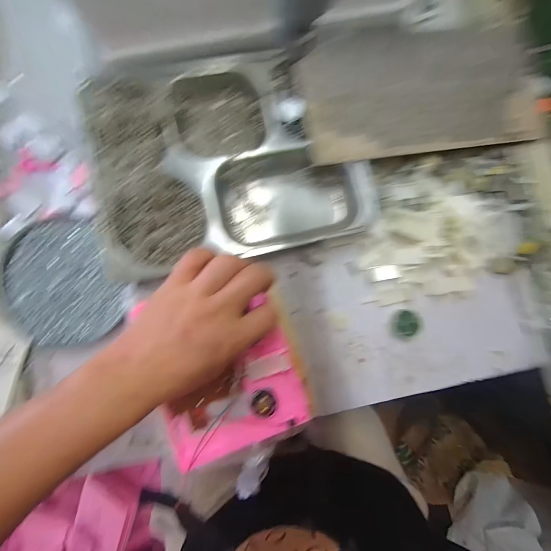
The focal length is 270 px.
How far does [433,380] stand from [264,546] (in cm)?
23.9

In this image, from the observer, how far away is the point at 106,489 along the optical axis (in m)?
0.565

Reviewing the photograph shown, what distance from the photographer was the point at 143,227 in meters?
0.271

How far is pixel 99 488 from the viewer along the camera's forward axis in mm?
570

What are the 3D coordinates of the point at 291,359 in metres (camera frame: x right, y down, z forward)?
(0.017, 0.086, 0.274)

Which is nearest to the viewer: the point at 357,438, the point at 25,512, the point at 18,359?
the point at 25,512

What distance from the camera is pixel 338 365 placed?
31.5 centimetres

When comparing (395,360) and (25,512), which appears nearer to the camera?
(25,512)

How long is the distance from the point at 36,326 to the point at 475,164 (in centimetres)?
52.5

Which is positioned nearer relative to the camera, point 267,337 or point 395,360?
point 267,337

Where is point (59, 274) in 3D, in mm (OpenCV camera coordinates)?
(-232, -1, 287)

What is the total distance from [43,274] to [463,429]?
2.798 feet

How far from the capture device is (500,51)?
305 millimetres

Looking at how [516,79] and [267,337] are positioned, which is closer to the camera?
[267,337]

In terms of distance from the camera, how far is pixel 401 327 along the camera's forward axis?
1.046 ft

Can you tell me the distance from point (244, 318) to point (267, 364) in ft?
0.309

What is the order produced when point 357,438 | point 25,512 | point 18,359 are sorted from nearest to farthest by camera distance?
1. point 25,512
2. point 18,359
3. point 357,438

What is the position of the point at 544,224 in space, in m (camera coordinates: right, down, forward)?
(0.338, -0.063, 0.337)

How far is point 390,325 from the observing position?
322mm

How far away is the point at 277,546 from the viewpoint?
0.214m

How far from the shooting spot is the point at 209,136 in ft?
0.982

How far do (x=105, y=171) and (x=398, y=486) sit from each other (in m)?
0.519

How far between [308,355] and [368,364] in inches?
2.86
